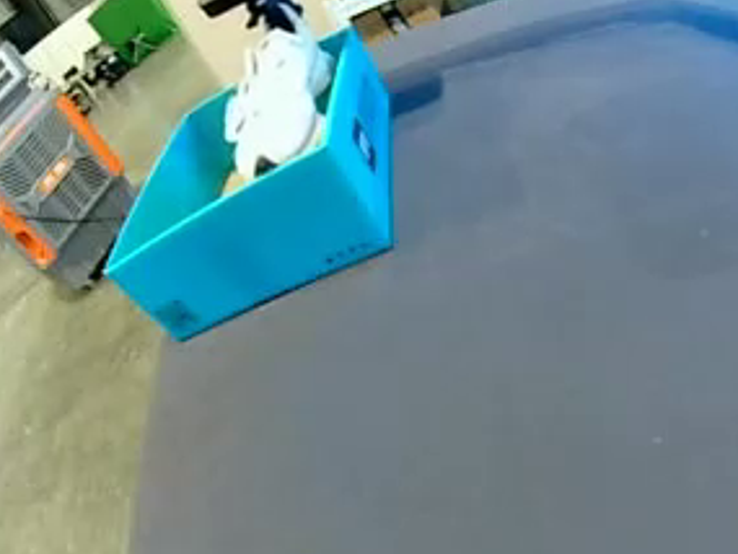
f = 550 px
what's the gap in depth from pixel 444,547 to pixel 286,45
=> Looks like 26.2 centimeters.
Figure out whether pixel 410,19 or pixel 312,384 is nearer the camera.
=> Pixel 312,384, by the look of it.
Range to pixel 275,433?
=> 48.4 centimeters.
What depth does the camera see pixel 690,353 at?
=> Close to 33.8 centimeters.
